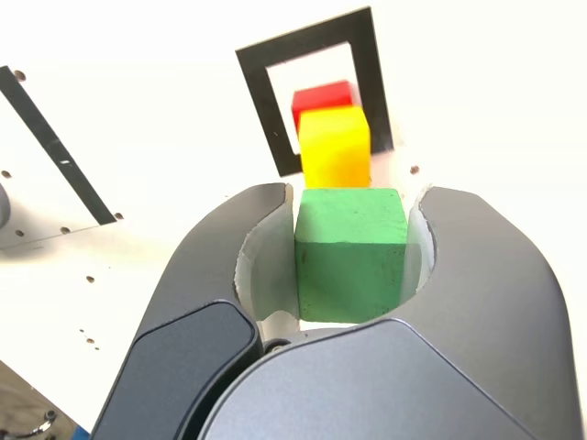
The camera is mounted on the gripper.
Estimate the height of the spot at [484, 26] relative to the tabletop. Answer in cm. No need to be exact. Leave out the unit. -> 0
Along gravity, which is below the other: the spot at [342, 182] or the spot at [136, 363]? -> spot at [342, 182]
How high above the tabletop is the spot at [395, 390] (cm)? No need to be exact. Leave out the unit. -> 25
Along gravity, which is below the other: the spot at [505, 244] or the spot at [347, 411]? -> spot at [505, 244]
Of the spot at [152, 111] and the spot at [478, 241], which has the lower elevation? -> spot at [152, 111]
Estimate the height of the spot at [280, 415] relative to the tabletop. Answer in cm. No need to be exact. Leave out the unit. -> 25
